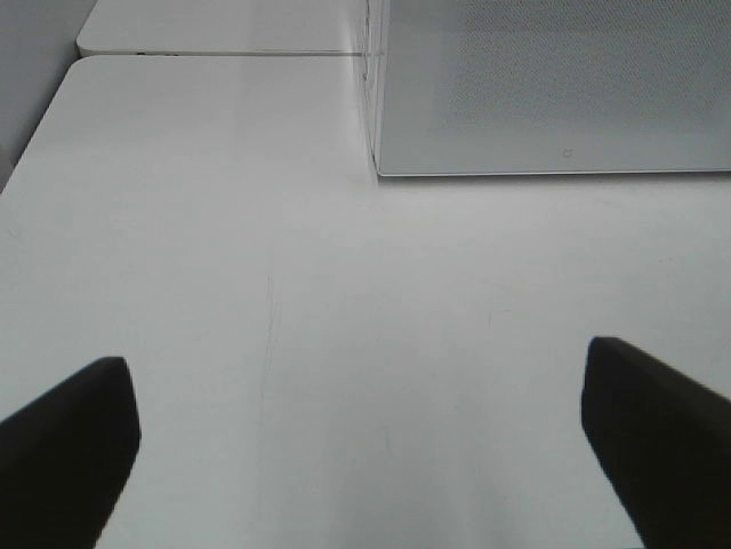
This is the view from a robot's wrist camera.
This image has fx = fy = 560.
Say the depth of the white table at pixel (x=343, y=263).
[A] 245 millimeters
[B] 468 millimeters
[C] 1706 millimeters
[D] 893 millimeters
[B]
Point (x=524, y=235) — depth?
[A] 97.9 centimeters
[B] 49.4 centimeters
[B]
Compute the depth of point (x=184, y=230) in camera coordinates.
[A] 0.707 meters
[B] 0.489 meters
[B]
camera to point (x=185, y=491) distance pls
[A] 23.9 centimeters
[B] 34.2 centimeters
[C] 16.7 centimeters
[B]
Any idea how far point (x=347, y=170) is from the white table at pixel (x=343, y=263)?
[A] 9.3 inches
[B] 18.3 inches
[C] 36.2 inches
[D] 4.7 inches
[D]
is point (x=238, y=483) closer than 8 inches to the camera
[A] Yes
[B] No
[B]
